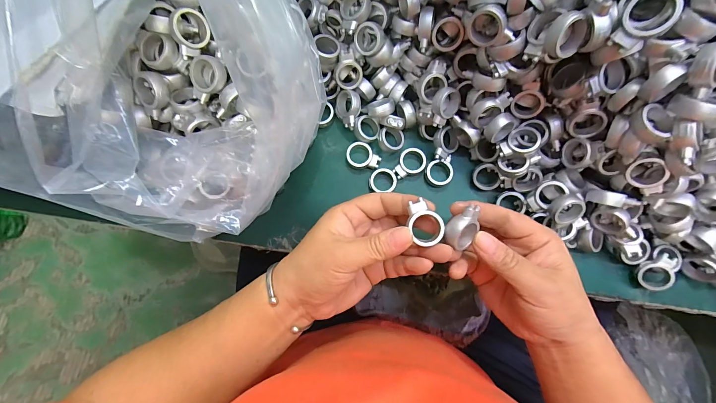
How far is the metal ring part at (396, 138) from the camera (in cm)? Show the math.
Opposite edges: (378, 139), (404, 139)
Real span ≈ 2.6 cm
Span in the image = 404 - 378 = 26 px
Focal length ≈ 310 px
Depth = focal length · real span / span in the image = 310 · 2.6 / 26 = 31.0 cm
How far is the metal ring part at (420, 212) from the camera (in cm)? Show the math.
Opposite edges: (421, 197), (421, 247)
Real span ≈ 3.5 cm
Span in the image = 247 - 197 = 50 px
Depth = focal length · real span / span in the image = 310 · 3.5 / 50 = 21.7 cm
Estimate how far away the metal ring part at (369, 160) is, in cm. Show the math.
Opposite edges: (345, 158), (381, 158)
Real span ≈ 3.6 cm
Span in the image = 381 - 345 = 36 px
Depth = focal length · real span / span in the image = 310 · 3.6 / 36 = 31.0 cm
